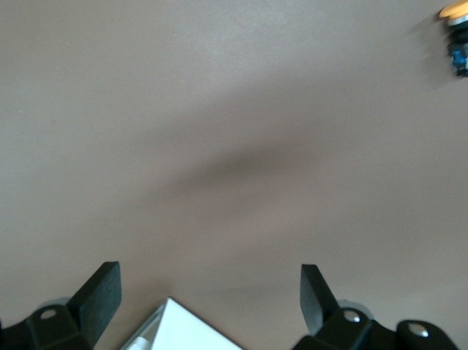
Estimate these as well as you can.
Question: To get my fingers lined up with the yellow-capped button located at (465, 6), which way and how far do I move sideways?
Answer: Right by 25.1 centimeters.

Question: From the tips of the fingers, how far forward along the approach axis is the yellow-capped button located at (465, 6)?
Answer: 17.4 centimeters.

